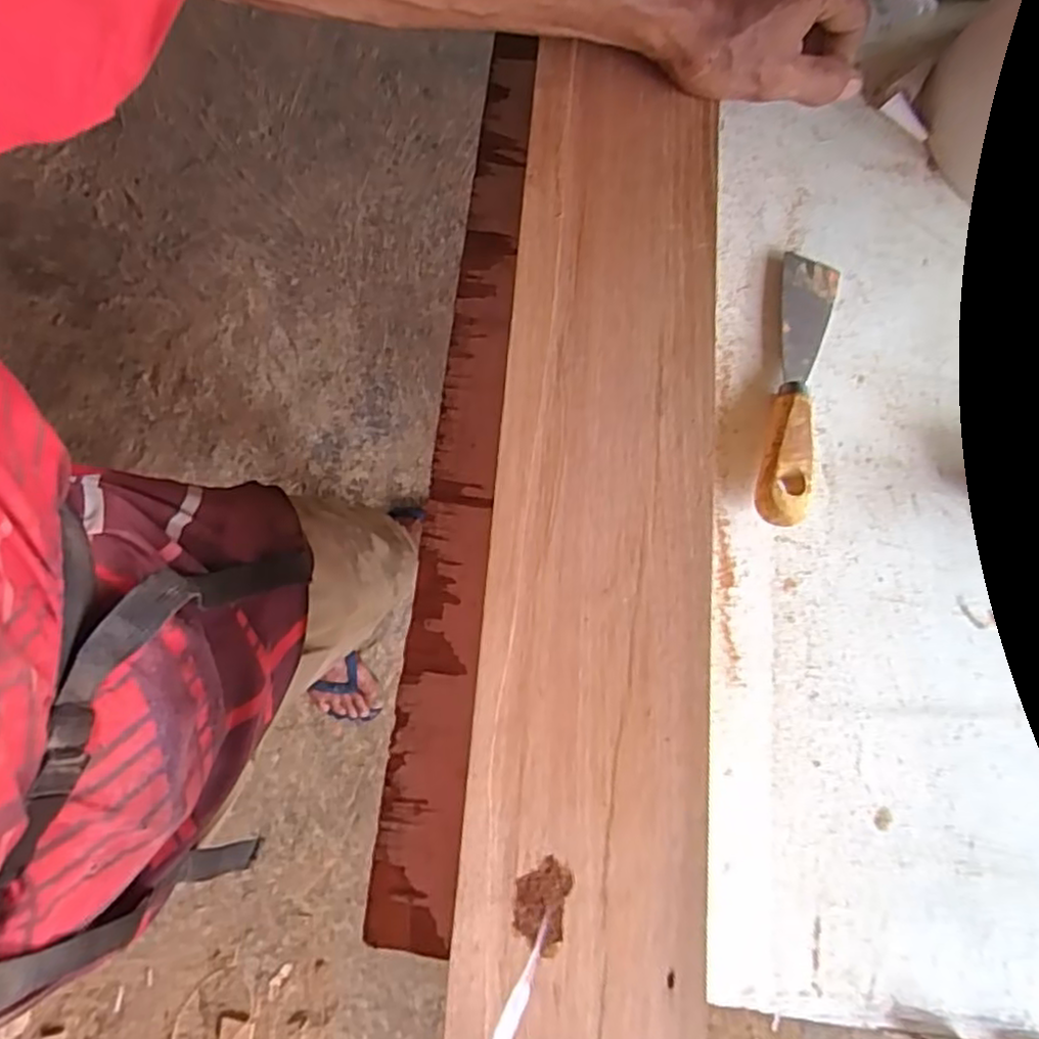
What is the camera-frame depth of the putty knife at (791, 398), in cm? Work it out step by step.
Opposite edges: (810, 259), (783, 527)
True size across the line of sight ≈ 15.2 cm
Size in the image = √((810 − 783)² + (527 − 259)²) = 269 px
Focal length ≈ 700 px
Distance from the camera = focal length × true size ÷ size in the image = 700 × 15.2 ÷ 269 = 39.6 cm
